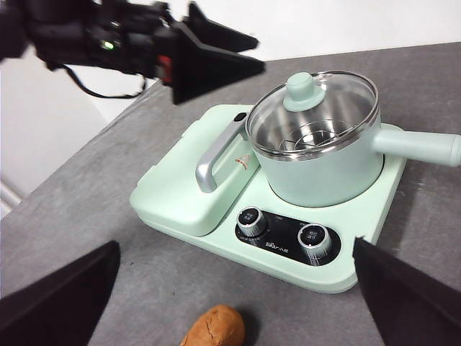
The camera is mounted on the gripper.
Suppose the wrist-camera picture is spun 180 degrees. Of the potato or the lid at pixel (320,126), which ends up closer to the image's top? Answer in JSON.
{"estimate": "the potato"}
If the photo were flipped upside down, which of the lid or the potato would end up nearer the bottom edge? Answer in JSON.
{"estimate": "the lid"}
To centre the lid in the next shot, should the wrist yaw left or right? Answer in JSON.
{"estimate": "right"}
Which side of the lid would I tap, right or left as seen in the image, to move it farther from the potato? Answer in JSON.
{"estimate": "left"}
